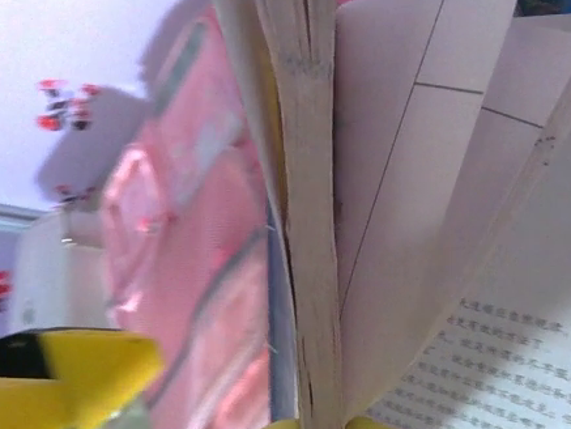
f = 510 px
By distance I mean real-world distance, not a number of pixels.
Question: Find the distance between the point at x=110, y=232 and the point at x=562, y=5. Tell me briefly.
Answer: Just about 18.4 inches.

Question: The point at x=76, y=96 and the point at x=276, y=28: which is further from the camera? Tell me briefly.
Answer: That's the point at x=76, y=96.

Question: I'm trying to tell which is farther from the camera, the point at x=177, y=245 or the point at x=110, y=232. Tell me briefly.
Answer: Farther: the point at x=110, y=232

